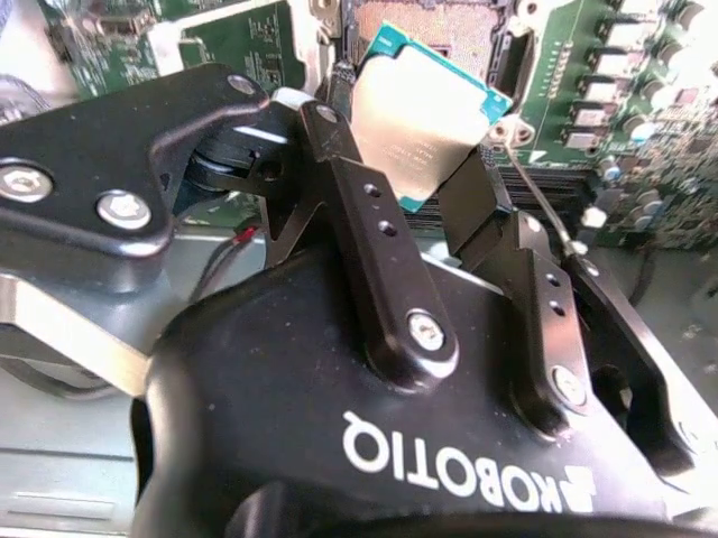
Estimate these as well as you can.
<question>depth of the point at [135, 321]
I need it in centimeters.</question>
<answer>Maybe 6.0 cm.</answer>
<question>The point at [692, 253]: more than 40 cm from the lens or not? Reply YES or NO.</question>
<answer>NO</answer>
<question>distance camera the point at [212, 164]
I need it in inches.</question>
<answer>Around 3.8 in.</answer>
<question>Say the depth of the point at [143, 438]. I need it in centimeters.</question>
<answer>5.6 cm, roughly.</answer>
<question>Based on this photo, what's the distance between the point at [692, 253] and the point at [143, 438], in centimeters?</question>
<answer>My estimate is 26.9 cm.</answer>
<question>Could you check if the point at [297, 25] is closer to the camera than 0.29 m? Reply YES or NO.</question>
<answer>YES</answer>
